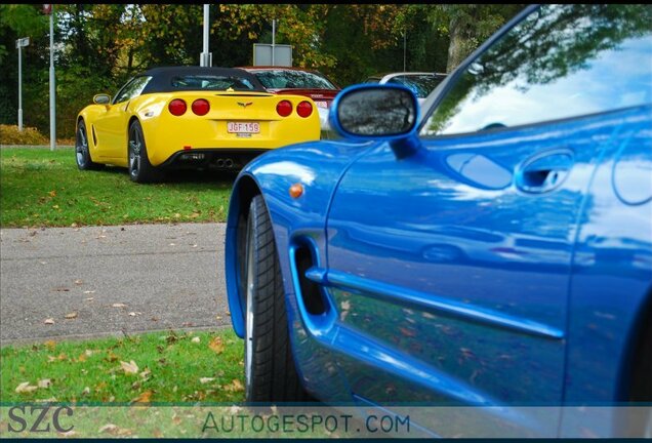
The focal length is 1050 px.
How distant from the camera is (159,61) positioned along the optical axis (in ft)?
127

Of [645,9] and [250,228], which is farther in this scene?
[250,228]

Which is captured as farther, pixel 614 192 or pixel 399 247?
pixel 399 247

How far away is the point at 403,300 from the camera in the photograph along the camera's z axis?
9.11 feet

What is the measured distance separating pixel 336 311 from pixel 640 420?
1.31 metres

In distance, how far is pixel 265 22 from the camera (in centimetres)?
3756

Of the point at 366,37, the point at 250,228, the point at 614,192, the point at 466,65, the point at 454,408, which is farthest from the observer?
the point at 366,37

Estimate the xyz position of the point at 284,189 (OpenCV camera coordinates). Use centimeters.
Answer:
(-15, -11, 366)

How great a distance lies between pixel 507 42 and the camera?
2.89 metres

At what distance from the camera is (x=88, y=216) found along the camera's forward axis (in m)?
9.99

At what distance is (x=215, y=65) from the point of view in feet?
123

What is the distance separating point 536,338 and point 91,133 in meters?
12.9

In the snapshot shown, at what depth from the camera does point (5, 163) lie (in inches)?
612

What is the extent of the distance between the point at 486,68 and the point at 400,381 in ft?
3.00

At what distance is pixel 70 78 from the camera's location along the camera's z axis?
37531 mm

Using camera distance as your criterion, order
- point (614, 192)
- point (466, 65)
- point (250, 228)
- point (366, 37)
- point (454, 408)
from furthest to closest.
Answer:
point (366, 37), point (250, 228), point (466, 65), point (454, 408), point (614, 192)

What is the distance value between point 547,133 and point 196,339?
3.26 meters

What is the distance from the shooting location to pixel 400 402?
9.53 ft

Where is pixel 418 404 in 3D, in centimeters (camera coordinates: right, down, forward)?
(25, 49, 280)

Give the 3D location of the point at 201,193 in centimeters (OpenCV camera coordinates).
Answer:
(-143, -32, 1201)

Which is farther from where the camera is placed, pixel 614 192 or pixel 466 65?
pixel 466 65

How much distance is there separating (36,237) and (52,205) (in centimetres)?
175

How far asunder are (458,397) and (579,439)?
437mm
